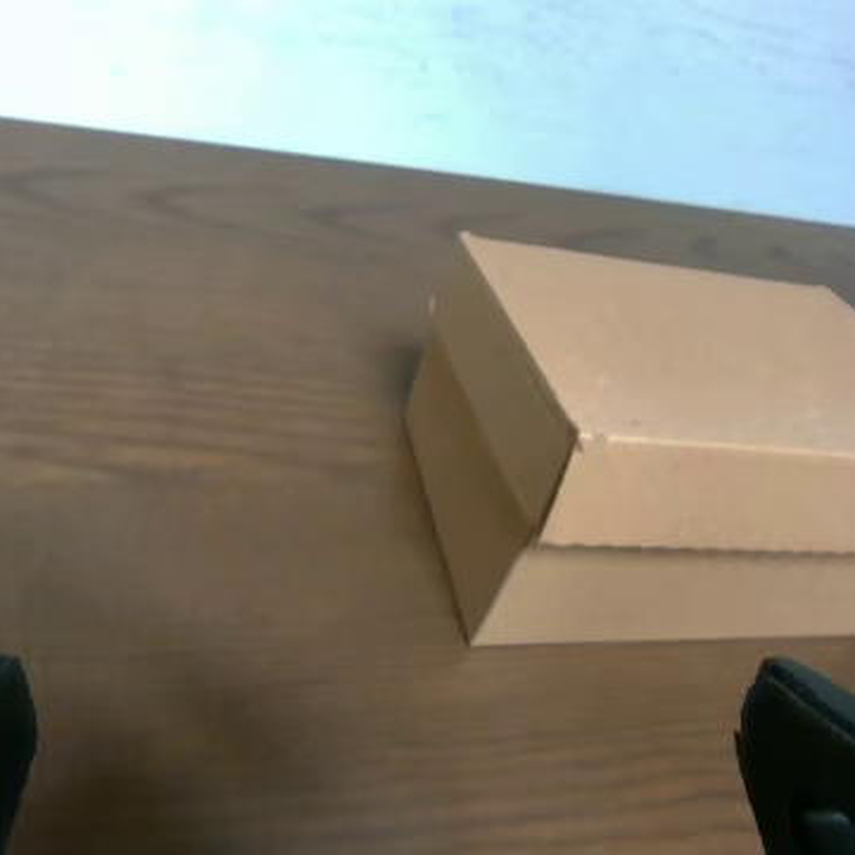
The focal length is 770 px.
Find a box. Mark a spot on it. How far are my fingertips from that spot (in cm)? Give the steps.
Where the fingertips would meet: at (372, 702), depth ~ 9.5 cm
Box: at (711, 471), depth ~ 23.4 cm
Forward = object depth - fingertip depth = 23.4 - 9.5 = 13.9 cm
Right of the fingertips ~ 10.2 cm
Down from the fingertips ~ -2.1 cm
Distance = sqrt(forward**2 + right**2 + down**2) = sqrt(13.9**2 + 10.2**2 + (-2.1)**2) = 17.4 cm
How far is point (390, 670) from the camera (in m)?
0.273
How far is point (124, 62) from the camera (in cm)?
53.4
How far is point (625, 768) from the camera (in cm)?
26.4
